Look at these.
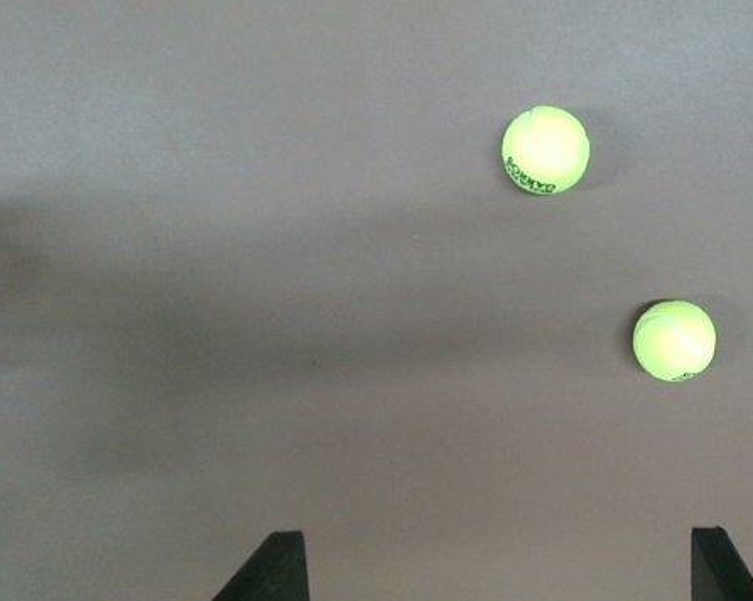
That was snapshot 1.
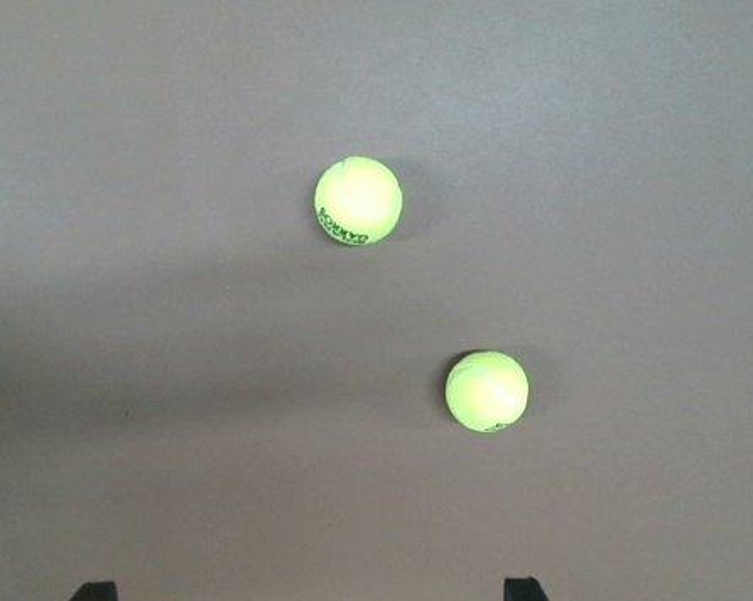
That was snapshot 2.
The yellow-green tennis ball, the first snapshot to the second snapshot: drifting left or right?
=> left
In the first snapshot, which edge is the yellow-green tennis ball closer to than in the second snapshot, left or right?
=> right
